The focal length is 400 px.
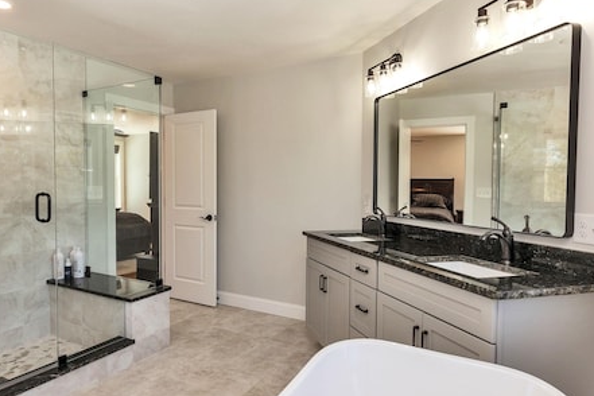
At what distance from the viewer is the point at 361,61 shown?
3503 mm

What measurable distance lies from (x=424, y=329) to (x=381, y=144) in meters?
1.67

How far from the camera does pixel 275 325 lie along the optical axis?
11.8 feet

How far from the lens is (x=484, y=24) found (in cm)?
221

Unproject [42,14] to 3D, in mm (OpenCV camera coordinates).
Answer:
(-1648, -1187, 2473)

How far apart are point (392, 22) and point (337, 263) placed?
5.65 feet

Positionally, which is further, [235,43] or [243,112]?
[243,112]

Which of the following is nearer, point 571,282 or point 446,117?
point 571,282

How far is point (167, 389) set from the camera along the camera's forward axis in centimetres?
237

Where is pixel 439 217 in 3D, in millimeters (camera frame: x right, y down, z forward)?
(908, 128, 2664)

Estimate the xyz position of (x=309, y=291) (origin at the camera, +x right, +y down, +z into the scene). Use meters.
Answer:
(0.09, 0.74, 3.18)

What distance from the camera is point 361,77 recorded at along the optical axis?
351 centimetres

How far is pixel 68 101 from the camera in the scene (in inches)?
123

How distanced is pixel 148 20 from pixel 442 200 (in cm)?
228

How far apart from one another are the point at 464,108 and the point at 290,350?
206cm

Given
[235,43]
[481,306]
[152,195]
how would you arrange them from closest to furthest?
[481,306] → [235,43] → [152,195]

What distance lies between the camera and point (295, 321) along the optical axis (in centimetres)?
372

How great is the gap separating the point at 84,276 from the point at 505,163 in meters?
3.11

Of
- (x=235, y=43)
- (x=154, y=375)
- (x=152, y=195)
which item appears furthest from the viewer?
(x=152, y=195)

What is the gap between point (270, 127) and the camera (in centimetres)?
390

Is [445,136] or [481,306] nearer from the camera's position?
[481,306]

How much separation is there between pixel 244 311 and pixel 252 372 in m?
1.31

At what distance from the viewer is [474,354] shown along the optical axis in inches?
64.4
